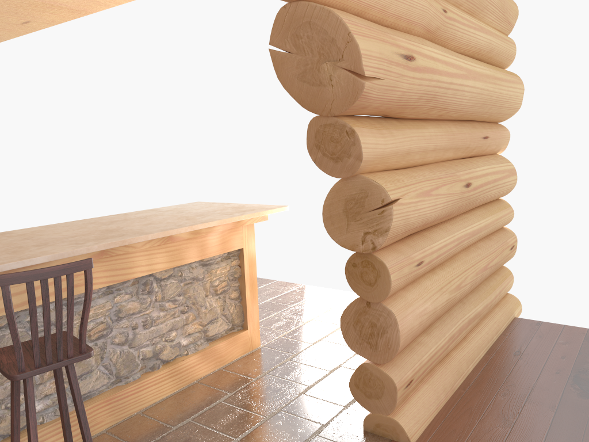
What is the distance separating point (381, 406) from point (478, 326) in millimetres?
1771

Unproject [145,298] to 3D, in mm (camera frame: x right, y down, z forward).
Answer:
(-1062, 553, 3644)

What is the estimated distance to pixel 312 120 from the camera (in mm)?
2771

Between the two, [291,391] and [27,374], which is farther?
[291,391]

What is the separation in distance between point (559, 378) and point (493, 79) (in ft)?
7.88

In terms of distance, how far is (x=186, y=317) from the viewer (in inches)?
157

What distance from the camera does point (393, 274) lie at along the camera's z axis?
2.94 metres

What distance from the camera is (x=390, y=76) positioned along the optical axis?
2.66m

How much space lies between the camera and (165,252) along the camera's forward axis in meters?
3.71

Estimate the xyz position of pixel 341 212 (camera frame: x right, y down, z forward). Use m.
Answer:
(0.28, -0.05, 2.99)

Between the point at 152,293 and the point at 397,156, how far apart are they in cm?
198

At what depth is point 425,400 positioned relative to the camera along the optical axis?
11.0ft

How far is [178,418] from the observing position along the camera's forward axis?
3.47 metres

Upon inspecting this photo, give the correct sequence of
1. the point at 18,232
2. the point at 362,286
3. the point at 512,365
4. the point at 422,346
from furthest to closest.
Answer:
the point at 512,365, the point at 18,232, the point at 422,346, the point at 362,286

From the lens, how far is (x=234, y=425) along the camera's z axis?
335 cm

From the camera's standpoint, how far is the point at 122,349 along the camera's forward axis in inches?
139

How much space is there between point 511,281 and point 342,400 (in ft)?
8.55

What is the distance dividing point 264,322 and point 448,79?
308 cm

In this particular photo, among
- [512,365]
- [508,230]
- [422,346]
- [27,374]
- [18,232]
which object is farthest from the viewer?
[508,230]

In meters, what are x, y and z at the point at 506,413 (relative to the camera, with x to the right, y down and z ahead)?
(1.40, 1.27, 3.37)

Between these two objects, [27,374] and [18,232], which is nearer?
[27,374]

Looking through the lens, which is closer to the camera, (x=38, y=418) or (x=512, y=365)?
(x=38, y=418)

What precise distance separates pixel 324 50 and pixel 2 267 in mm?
1983
